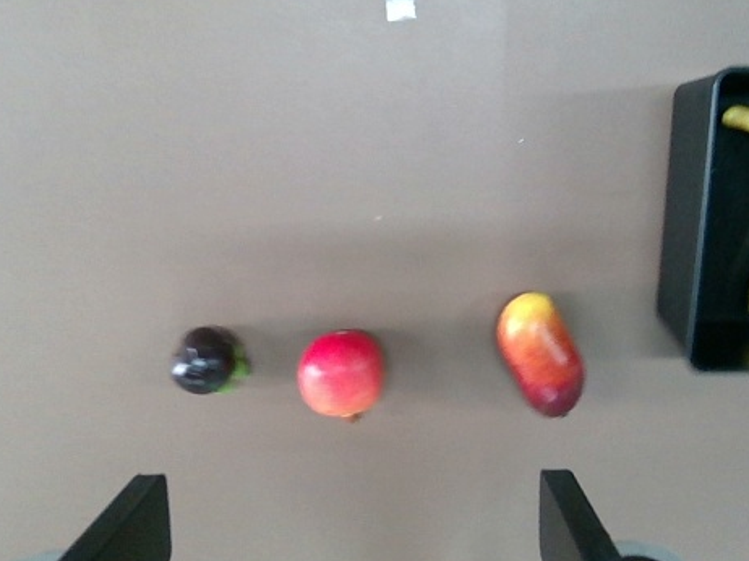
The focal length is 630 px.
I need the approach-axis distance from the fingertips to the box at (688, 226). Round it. Around 36 centimeters to go.
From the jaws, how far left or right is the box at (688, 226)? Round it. My estimate is 25 centimeters to the right.
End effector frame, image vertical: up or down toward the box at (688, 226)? Head up to aim at the box at (688, 226).
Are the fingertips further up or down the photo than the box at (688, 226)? In the photo, the fingertips appear further down.
